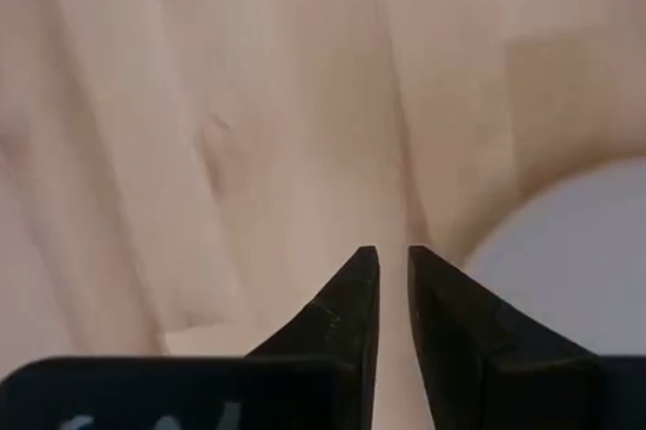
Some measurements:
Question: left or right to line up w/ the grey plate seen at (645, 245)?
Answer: right

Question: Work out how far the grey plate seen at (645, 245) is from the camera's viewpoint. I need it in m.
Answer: 0.211

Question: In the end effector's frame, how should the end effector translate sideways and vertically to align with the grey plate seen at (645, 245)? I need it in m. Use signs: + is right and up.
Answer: [0.128, -0.045]

